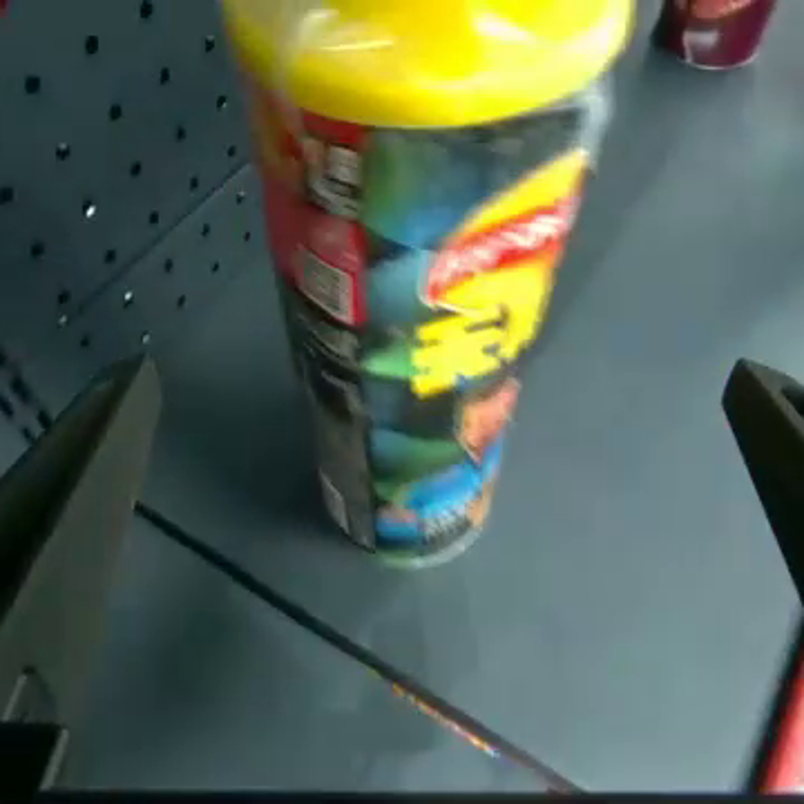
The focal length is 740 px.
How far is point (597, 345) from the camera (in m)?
0.346
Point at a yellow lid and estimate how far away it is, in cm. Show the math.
Pixel: (380, 63)
Edge pixels: (244, 63), (608, 63)
Span in pixels = 608 - 244 = 364 px
Physical span ≈ 6.2 cm
Depth = focal length * physical span / span in pixels = 740 * 6.2 / 364 = 12.6 cm
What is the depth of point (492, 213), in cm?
14.4
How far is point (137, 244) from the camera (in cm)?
30.5
